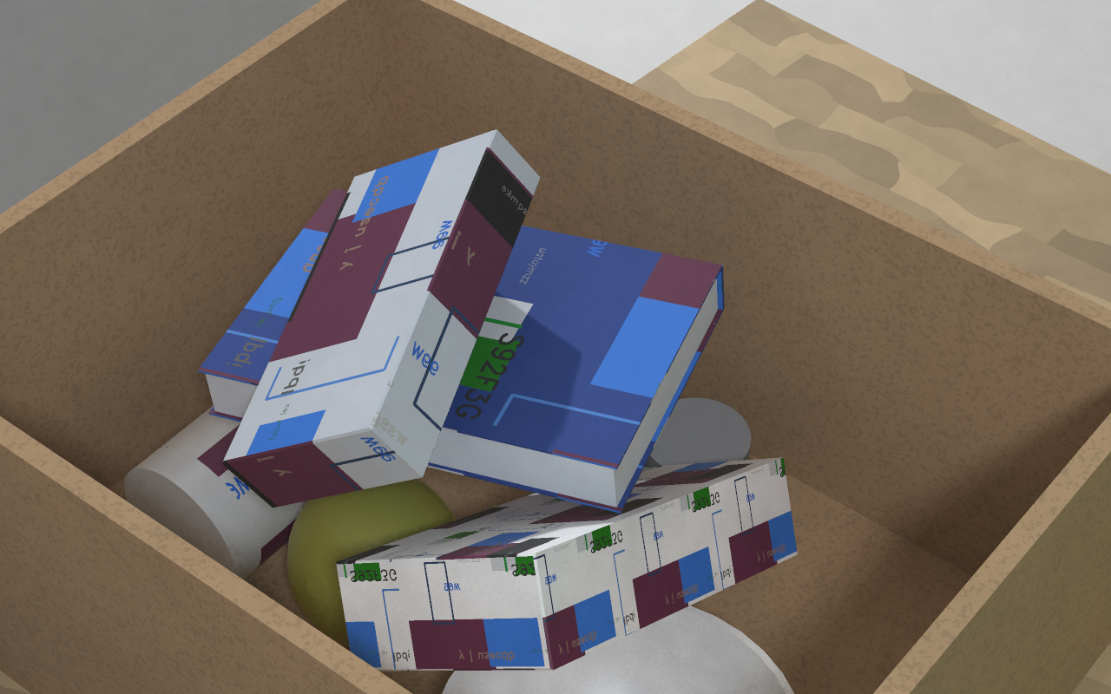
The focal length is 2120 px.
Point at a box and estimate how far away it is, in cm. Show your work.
Location: (384, 324)
Endpoints: (308, 499), (476, 136)
Size in the image = sqrt((476 - 308)^2 + (499 - 136)^2) = 400 px
Physical size ≈ 15.4 cm
Distance from the camera = focal length * physical size / size in the image = 2120 * 15.4 / 400 = 81.6 cm
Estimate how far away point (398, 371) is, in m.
0.742
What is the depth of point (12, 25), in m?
1.271
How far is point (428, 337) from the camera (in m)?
0.757
